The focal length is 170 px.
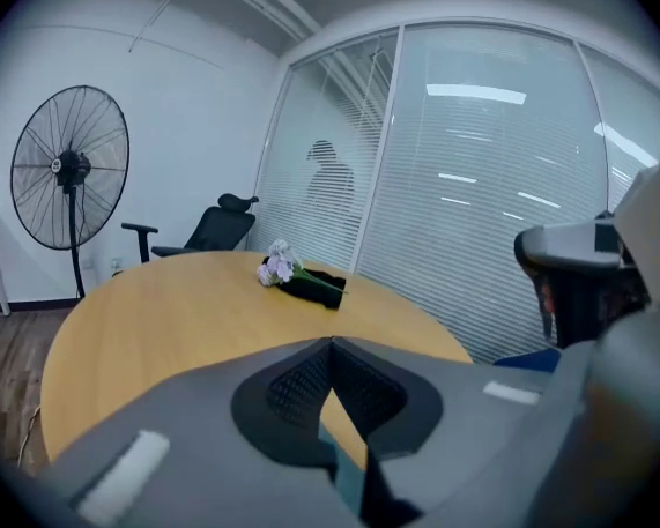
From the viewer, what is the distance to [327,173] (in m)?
0.965

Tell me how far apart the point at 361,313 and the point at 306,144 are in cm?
115.0

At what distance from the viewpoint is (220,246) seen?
39.88 inches

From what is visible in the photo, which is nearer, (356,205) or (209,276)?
(209,276)

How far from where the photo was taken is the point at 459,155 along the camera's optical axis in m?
0.560

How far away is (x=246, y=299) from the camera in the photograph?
41.9cm

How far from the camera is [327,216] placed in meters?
0.984

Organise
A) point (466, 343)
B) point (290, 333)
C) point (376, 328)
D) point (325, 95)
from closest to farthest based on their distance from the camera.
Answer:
point (290, 333), point (376, 328), point (466, 343), point (325, 95)

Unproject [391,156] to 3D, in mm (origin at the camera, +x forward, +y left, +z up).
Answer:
(734, -302, 524)

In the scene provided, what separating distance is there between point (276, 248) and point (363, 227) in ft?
1.602

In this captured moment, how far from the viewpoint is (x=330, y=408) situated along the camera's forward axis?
8.14 inches

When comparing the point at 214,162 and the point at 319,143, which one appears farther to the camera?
the point at 214,162

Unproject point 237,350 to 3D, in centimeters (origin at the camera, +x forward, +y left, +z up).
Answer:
(26.1, 15.6, -15.0)

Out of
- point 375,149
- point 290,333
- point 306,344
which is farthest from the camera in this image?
point 375,149

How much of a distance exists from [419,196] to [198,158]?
62.72 inches

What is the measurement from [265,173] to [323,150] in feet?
2.096

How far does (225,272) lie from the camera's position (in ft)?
1.745

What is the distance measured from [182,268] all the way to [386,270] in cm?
81.6

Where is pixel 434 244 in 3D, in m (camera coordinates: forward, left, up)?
(0.672, -0.443, 0.079)

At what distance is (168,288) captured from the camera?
1.119 ft

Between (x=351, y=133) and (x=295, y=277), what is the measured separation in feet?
2.898

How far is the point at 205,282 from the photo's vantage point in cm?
43.1

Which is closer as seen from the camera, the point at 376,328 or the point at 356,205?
the point at 376,328
